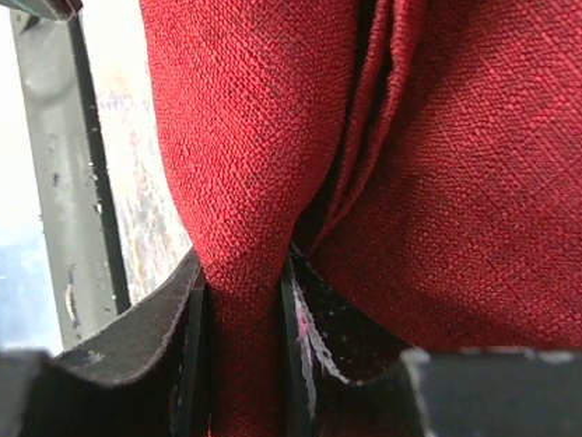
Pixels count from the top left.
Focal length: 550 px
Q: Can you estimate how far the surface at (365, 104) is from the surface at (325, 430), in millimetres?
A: 65 millimetres or so.
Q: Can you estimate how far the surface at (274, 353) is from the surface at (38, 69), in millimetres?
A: 301 millimetres or so.
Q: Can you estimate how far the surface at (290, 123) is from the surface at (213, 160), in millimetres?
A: 18 millimetres or so.
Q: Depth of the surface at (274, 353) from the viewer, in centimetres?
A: Estimated at 11.8 centimetres.
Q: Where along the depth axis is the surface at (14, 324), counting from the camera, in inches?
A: Estimated at 20.2 inches.
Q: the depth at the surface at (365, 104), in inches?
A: About 4.5 inches.
